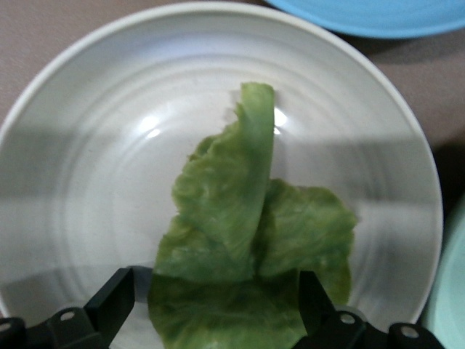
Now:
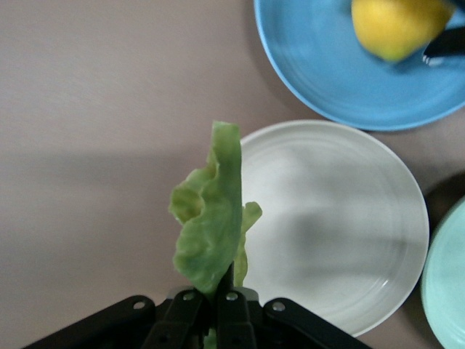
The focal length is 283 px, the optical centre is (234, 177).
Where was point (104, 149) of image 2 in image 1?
out of view
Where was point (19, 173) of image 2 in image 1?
out of view
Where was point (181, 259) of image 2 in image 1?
moved
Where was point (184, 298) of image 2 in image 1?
on the gripper
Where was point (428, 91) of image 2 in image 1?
out of view
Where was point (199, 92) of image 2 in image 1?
out of view
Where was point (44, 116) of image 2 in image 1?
out of view
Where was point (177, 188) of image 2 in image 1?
moved
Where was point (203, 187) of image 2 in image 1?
moved
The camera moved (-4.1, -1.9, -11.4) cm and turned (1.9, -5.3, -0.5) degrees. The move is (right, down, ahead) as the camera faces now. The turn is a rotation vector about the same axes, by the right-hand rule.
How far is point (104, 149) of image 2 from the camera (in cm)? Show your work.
In image 1: out of view, so can't triangulate
Estimated depth ≈ 26.0 cm
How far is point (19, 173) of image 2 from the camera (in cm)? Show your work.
In image 1: out of view, so can't triangulate
Estimated depth ≈ 27.0 cm
